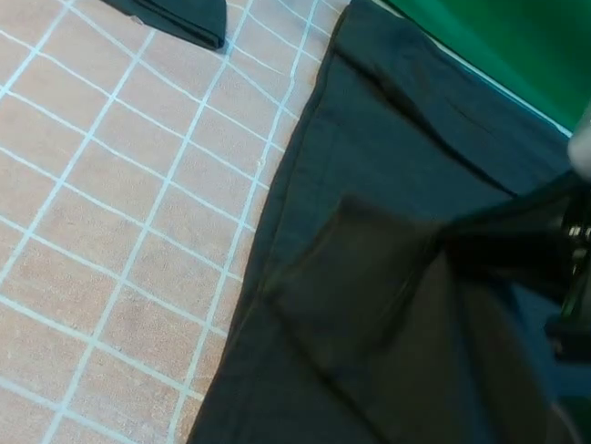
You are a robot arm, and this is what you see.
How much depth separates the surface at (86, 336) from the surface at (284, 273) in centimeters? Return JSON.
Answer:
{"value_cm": 9.2}
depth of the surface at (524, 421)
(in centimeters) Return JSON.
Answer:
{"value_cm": 49.3}
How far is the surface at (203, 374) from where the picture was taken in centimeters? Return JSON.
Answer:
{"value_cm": 39.3}
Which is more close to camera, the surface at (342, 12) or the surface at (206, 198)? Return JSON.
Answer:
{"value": "surface at (206, 198)"}
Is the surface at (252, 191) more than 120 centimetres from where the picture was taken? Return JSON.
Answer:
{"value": false}
